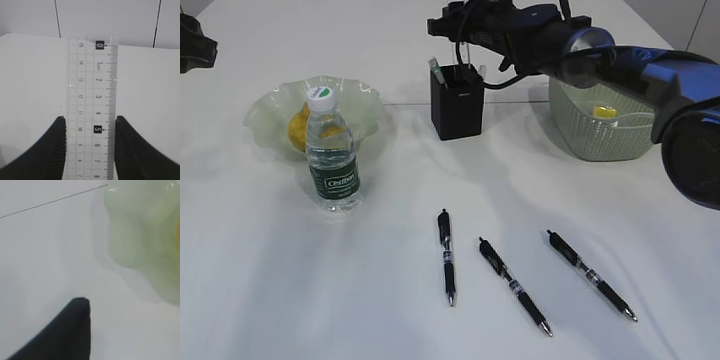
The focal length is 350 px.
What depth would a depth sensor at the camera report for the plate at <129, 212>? 374 mm
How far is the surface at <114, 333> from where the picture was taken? 361 mm
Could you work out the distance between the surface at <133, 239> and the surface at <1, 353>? 179 mm
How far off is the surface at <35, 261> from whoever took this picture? 425 mm
